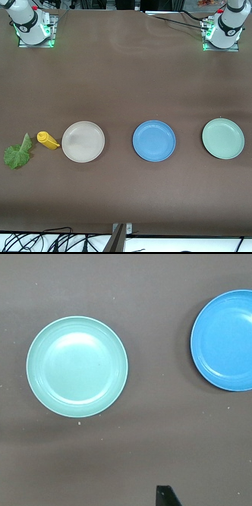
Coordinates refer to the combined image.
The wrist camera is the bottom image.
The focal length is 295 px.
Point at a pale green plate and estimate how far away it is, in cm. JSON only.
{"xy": [77, 366], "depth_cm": 58.8}
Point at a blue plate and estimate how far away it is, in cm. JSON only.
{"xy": [240, 340], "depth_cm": 58.2}
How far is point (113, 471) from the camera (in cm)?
62.3
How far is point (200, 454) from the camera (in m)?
0.620
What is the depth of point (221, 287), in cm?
57.9
